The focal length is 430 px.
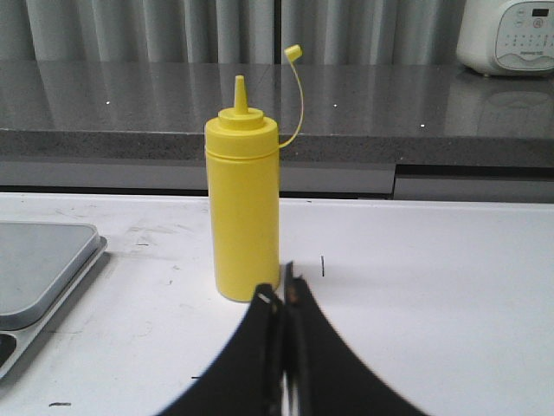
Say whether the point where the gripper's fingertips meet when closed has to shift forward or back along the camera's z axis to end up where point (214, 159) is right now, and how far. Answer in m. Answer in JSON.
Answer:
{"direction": "forward", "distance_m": 0.229}

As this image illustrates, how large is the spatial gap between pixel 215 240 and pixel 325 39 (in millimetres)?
851

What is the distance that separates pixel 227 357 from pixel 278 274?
34.4cm

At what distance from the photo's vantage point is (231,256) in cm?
38.1

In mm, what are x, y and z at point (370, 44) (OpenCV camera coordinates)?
(246, -390, 1092)

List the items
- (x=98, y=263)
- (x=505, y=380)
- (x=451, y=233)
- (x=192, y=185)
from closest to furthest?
(x=505, y=380) → (x=98, y=263) → (x=451, y=233) → (x=192, y=185)

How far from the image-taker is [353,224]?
53.5 centimetres

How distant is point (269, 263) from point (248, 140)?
0.402 ft

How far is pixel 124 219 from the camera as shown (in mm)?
551

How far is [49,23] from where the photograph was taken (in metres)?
1.116

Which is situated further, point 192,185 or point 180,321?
point 192,185

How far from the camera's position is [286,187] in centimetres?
60.7

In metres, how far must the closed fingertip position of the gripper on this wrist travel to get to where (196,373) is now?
0.243

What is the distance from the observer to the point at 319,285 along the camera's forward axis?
424 mm

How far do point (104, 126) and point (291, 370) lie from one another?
580 millimetres

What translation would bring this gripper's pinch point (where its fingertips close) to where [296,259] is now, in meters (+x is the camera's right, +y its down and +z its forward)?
(0.021, 0.035, 0.350)

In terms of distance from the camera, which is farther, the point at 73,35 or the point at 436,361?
the point at 73,35

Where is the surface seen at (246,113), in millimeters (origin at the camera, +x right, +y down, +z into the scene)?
(-23, -69, 346)

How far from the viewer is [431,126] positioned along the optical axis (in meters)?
0.583

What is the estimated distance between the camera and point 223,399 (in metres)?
0.064

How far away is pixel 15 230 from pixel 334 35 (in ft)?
2.871

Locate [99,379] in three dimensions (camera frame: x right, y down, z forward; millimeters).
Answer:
(-131, 136, 323)

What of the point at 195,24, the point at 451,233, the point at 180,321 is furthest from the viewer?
the point at 195,24

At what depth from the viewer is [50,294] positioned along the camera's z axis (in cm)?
36.6

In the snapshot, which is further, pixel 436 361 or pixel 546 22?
pixel 546 22

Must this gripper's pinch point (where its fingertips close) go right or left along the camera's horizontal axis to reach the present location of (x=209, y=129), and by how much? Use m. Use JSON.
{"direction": "left", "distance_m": 0.056}

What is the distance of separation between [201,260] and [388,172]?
28.2 centimetres
